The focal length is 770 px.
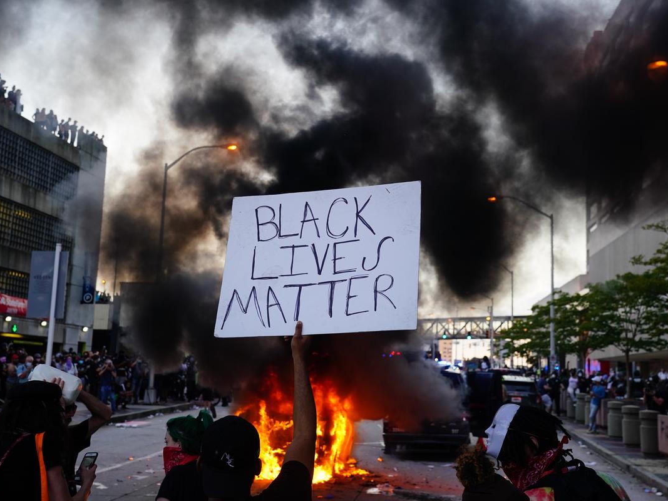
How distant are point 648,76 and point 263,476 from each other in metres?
31.8

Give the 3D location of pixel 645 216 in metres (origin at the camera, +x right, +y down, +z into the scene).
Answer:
(17.88, -1.96, 44.66)

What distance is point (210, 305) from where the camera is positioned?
14.5m

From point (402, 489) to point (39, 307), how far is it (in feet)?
23.9

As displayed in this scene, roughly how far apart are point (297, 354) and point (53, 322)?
34.3 ft

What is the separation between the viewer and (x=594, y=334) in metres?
30.0

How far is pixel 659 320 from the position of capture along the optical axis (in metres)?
22.1

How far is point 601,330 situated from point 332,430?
1981 centimetres

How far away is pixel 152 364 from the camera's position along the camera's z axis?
59.1 ft

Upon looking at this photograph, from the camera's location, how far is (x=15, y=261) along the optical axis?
111 ft

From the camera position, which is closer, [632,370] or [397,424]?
[397,424]

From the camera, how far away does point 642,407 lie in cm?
2219

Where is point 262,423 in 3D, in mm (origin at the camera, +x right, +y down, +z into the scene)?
(-963, 2334, 10374)

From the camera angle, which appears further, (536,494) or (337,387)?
(337,387)

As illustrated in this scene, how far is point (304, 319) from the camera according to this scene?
3.61m

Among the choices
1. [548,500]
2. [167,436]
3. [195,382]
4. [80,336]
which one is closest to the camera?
[548,500]

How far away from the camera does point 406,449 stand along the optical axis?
47.5ft

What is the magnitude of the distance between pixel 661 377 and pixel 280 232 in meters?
27.1

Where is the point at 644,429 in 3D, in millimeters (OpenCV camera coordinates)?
(6129, 3529, 15339)

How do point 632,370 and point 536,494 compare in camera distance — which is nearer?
point 536,494

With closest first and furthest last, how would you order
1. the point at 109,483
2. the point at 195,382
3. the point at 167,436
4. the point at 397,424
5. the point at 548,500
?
the point at 548,500 → the point at 167,436 → the point at 109,483 → the point at 397,424 → the point at 195,382

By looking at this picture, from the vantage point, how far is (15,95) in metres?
32.1

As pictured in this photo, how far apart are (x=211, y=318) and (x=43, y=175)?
2470cm
